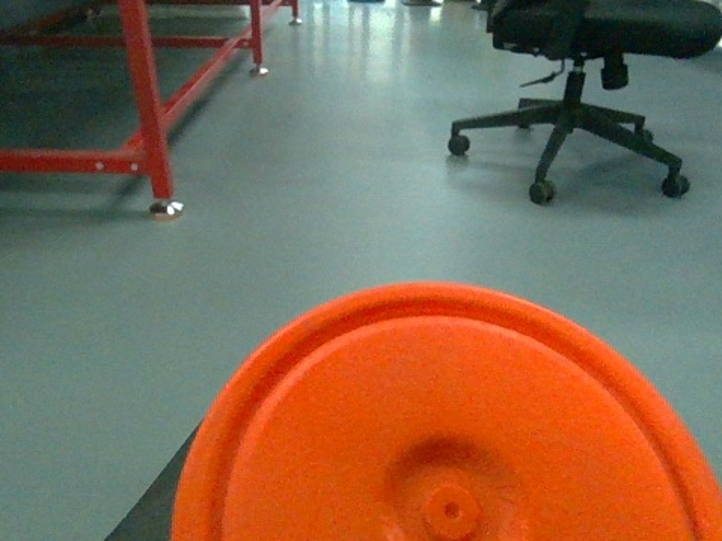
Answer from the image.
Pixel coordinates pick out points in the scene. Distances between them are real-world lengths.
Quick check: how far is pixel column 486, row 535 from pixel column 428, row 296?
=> 2.6 centimetres
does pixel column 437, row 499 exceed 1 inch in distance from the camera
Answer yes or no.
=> yes
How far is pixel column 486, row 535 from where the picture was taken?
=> 6.3 centimetres
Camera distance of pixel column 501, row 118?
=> 179.8 centimetres
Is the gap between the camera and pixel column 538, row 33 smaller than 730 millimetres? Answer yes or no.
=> no
